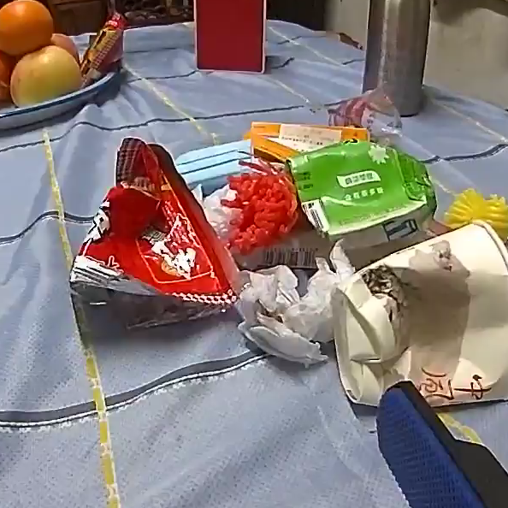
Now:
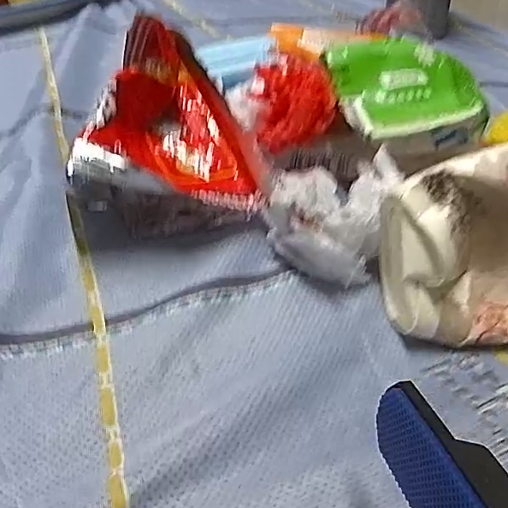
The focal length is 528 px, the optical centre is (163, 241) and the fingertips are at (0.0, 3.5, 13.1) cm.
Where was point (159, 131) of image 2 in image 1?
[147, 239]
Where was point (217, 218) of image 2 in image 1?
[197, 312]
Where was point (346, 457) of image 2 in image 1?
[297, 504]
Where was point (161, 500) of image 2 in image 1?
out of view
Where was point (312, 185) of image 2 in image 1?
[274, 282]
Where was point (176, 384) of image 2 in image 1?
[162, 450]
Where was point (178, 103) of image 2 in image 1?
[163, 213]
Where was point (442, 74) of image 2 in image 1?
[392, 173]
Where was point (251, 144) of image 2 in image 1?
[224, 249]
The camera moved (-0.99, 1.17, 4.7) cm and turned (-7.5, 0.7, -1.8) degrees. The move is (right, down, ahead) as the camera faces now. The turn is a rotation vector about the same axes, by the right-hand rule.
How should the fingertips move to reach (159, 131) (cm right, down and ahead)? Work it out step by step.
Match in image 1: (147, 239)
Lens distortion: small
With the camera's turn undone = (147, 239) rotated by (7.5, -0.7, 1.8) degrees = (142, 169)
Parallax in y = 169 − 131 = 38 px
Pixels from centre = 169 − 241 = -72 px
Depth = (focal length × move down − pixels from centre × move ahead) / parallax = (528 × 1.17 − (-72) × 4.7) / 38 = (617.76 − (-338.4)) / 38 = 956.16 / 38 = 25.2 cm
Right of the camera = (x − centre x) × depth / focal length = (159 − 163) × 25.2 / 528 = -0.2 cm
Down from the camera = (y − centre y) × depth / focal length = (131 − 241) × 25.2 / 528 = -5.2 cm
From the fingertips = (right, down, depth) − fingertips = (-0.2, -5.2, 25.2) − (0.0, 3.5, 13.1) = (-0.2, -8.7, 12.1) cm
Between the fingers? no
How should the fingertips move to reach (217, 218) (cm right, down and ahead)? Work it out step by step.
Match in image 1: (197, 312)
Lens distortion: small
With the camera's turn undone = (197, 312) rotated by (7.5, -0.7, 1.8) degrees = (189, 243)
Parallax in x = 189 − 217 = -28 px
Pixels from centre = 189 − 163 = 26 px
Depth = (focal length × move right − pixels from centre × move ahead) / parallax = (528 × (-0.99) − 26 × 4.7) / (-28) = (-522.72 − 122.2) / (-28) = -644.92 / (-28) = 23.0 cm
Right of the camera = (x − centre x) × depth / focal length = (217 − 163) × 23.0 / 528 = 2.4 cm
Down from the camera = (y − centre y) × depth / focal length = (218 − 241) × 23.0 / 528 = -1.0 cm
From the fingertips = (right, down, depth) − fingertips = (2.4, -1.0, 23.0) − (0.0, 3.5, 13.1) = (2.4, -4.5, 9.9) cm
Between the fingers? no
